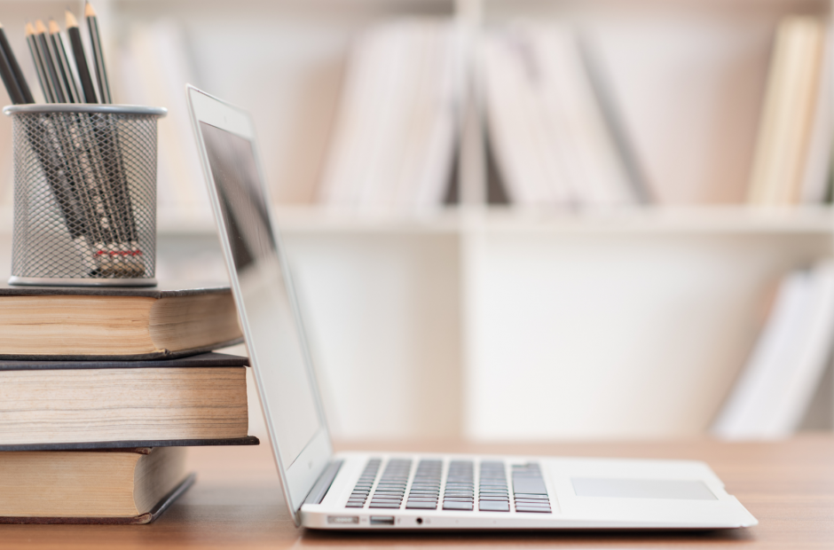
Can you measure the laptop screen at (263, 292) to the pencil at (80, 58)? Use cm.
approximately 15.6 centimetres
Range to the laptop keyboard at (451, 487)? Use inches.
approximately 23.7 inches
